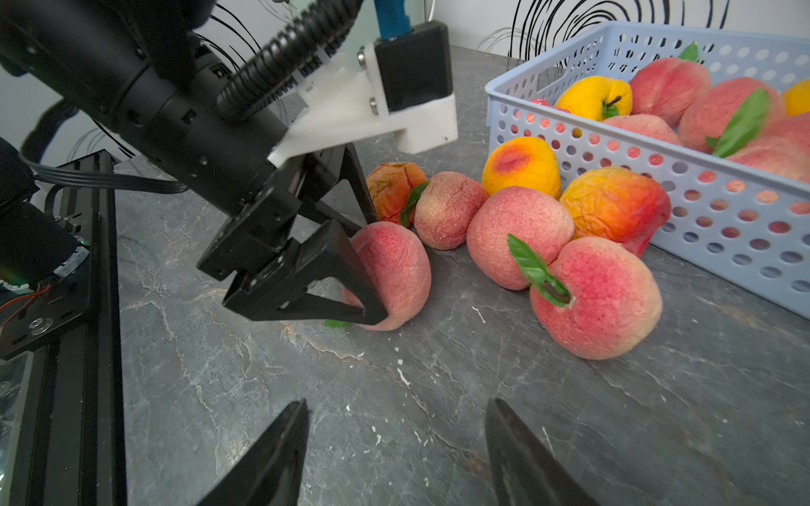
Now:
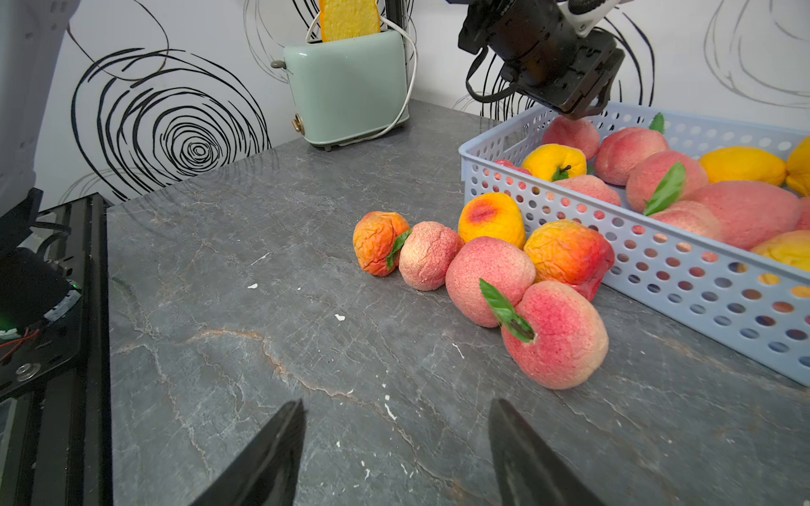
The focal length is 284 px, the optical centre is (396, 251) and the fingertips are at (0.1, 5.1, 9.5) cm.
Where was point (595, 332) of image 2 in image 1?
[648, 296]
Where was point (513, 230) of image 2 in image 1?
[547, 179]
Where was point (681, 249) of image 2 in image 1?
[762, 199]
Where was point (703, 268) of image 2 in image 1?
[788, 223]
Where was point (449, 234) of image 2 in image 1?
[472, 185]
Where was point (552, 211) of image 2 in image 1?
[595, 158]
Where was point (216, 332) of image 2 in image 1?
[222, 290]
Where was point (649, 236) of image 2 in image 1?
[720, 184]
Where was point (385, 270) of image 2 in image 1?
[399, 227]
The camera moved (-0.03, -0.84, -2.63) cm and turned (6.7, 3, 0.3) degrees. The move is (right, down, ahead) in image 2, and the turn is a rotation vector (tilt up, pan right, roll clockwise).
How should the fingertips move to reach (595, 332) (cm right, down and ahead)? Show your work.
In image 1: (648, 296)
Lens distortion: small
Without the rotation = (648, 296) rotated by (-6.7, -3, -0.3) degrees = (629, 327)
Disparity in x = 629 − 595 = 34 px
Pixels from centre = 629 − 396 = 233 px
Depth = (focal length × move right − pixels from centre × move ahead) / disparity = (284 × (-0.03) − 233 × (-2.63)) / 34 = (-8.52 − (-612.79)) / 34 = 604.27 / 34 = 17.8 cm
Right of the camera ≈ 12.5 cm
Down from the camera ≈ 4.7 cm
From the fingertips = (right, down, depth) − fingertips = (12.5, 4.7, 17.8) − (0.1, 5.1, 9.5) = (12.4, -0.4, 8.3) cm
Would closing now pinch that exact spot? no
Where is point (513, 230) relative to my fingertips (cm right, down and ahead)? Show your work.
In image 1: (547, 179)
Lens distortion: small, but non-square pixels can throw off triangulation
Depth ≈ 27.1 cm
Right of the camera = (x − centre x) × depth / focal length = (513 − 396) × 27.1 / 284 = 11.2 cm
Down from the camera = (y − centre y) × depth / focal length = (230 − 251) × 27.1 / 284 = -2.0 cm
From the fingertips = (right, down, depth) − fingertips = (11.2, -2.0, 27.1) − (0.1, 5.1, 9.5) = (11.1, -7.1, 17.6) cm
Would closing now pinch that exact spot? no
